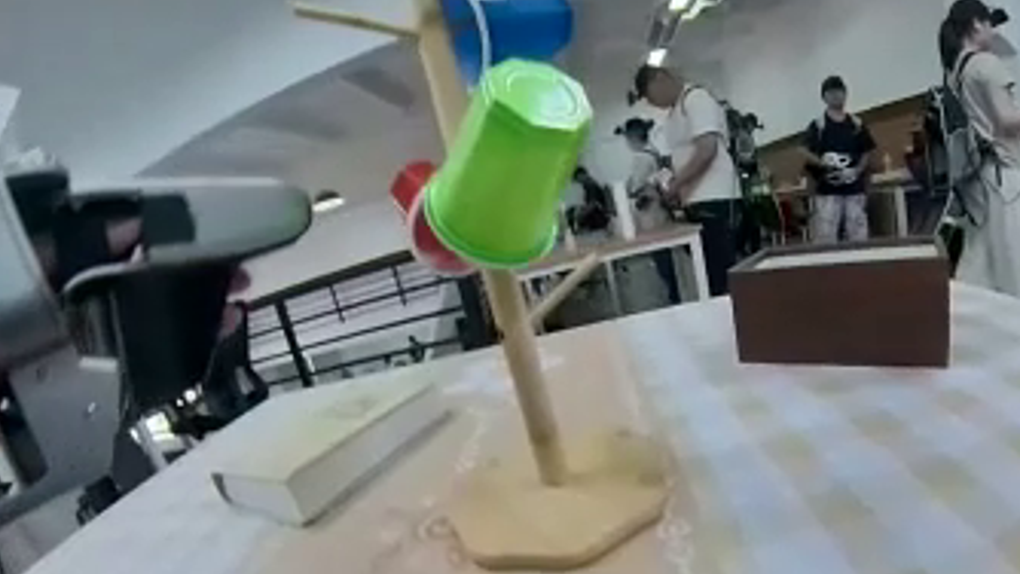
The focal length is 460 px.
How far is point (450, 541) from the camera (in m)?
0.298
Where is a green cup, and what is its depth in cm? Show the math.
Pixel: (490, 203)
Opposite edges: (468, 259), (561, 73)
Apparent size = sqrt((561 - 468)**2 + (259 - 73)**2) = 208 px
Physical size ~ 9.6 cm
Distance = focal length * physical size / apparent size = 460 * 9.6 / 208 = 21.2 cm
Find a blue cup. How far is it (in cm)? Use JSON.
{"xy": [499, 19], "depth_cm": 23.5}
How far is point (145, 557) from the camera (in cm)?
35.7
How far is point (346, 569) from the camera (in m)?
0.291
